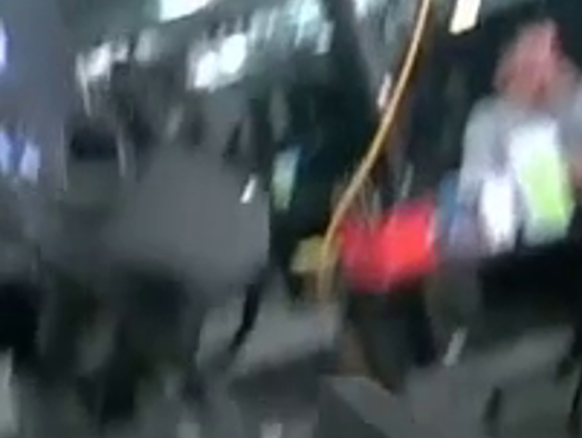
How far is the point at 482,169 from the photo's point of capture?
2.799 meters

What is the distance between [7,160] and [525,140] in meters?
1.674

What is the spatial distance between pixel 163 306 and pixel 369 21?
406.2 cm

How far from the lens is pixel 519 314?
3607 millimetres

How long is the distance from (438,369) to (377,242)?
1.344 meters

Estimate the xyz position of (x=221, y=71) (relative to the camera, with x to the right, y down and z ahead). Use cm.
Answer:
(-31.3, -63.4, 410.8)

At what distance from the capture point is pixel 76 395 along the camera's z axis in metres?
0.316

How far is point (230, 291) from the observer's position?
295 millimetres

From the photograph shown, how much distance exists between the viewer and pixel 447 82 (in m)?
4.352

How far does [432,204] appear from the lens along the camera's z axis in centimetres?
259.9

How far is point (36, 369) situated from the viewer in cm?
32.3

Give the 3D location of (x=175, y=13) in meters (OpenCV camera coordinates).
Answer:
(-0.506, -0.882, 4.059)

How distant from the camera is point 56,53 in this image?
1.034m

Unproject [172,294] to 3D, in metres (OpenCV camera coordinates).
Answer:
(-0.037, 0.023, 0.289)

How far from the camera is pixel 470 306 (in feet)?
12.163
